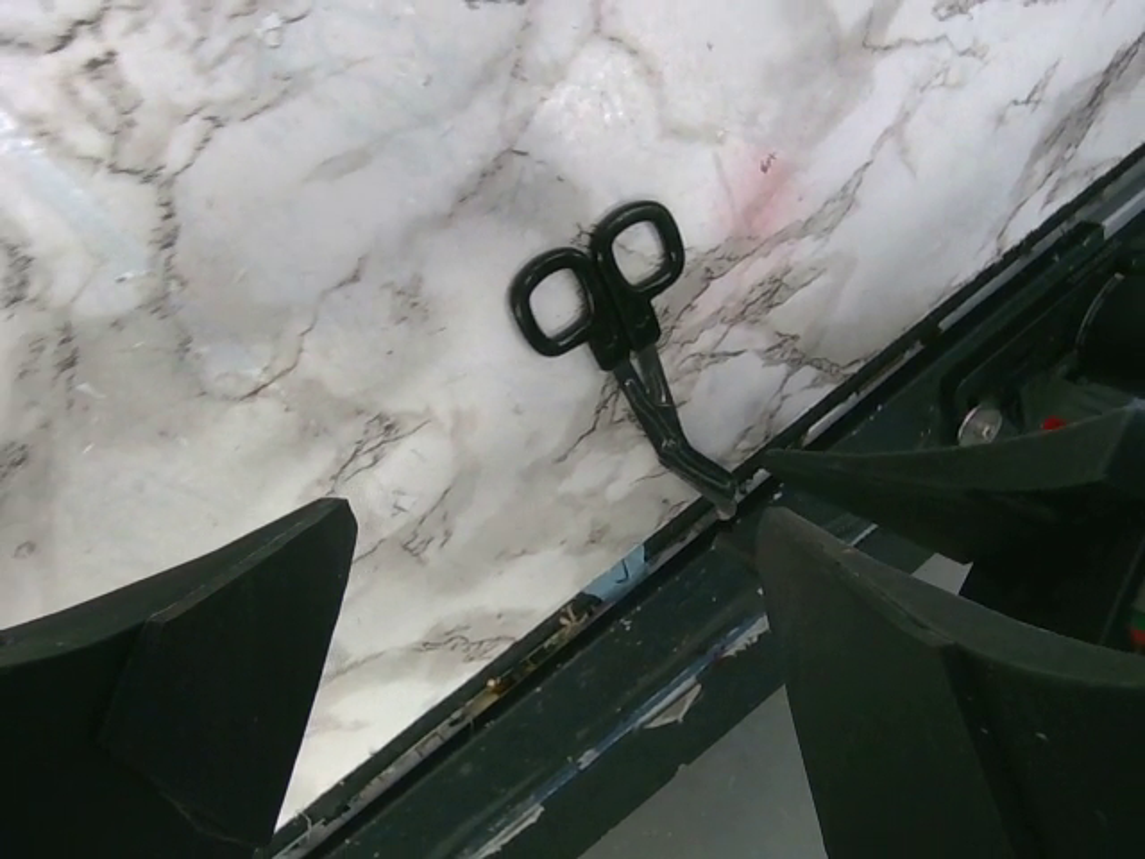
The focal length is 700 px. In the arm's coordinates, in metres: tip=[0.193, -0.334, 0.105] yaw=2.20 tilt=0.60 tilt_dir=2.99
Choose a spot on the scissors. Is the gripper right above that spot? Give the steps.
Scissors: pixel (618, 326)
Where the gripper would land: (432, 383)
Gap right in the image ≈ 0.063 m
Gap up in the image ≈ 0.012 m
Image right, in the arm's axes = (cos(yaw), sin(yaw)) = (cos(2.20), sin(2.20)) = (-0.589, 0.808)
Image up, in the arm's axes = (-sin(yaw), cos(yaw)) = (-0.808, -0.589)
Move = gap right × image right + gap up × image up = 0.063 × (-0.589, 0.808) + 0.012 × (-0.808, -0.589) = (-0.047, 0.044) m
Target = tip + move = (0.193, -0.334) + (-0.047, 0.044) = (0.146, -0.290) m
Length of the move = √((-0.047)² + 0.044²) = 0.064 m
Lined up (within 0.02 m)? 0.064 ≥ 0.02, so no
